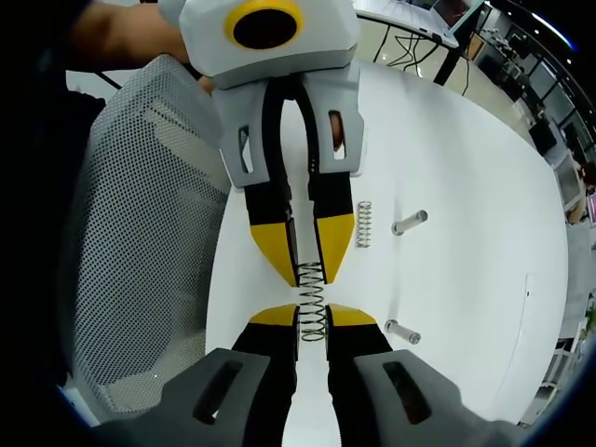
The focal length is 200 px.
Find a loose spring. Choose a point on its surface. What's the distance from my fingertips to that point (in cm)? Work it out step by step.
Where the fingertips would meet: pixel (311, 312), depth ≈ 12.5 cm
Loose spring: pixel (364, 223), depth ≈ 21.9 cm
Forward = object depth - fingertip depth = 21.9 - 12.5 = 9.4 cm
Right of the fingertips ≈ 6.4 cm
Down from the fingertips ≈ -5.9 cm
Distance = √(forward² + right² + down²) = √(9.4² + 6.4² + (-5.9)²) = 12.8 cm
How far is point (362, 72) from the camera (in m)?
0.309
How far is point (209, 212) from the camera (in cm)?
25.1
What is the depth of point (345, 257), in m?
0.210
